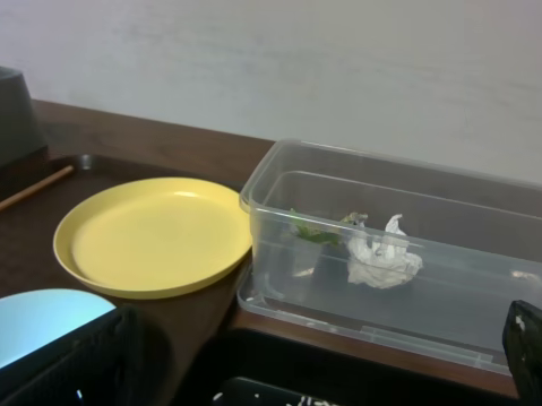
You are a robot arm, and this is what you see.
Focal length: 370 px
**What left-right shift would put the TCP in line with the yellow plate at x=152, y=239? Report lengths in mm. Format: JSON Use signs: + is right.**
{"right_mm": -166}

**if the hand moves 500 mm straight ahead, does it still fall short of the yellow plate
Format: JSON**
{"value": false}

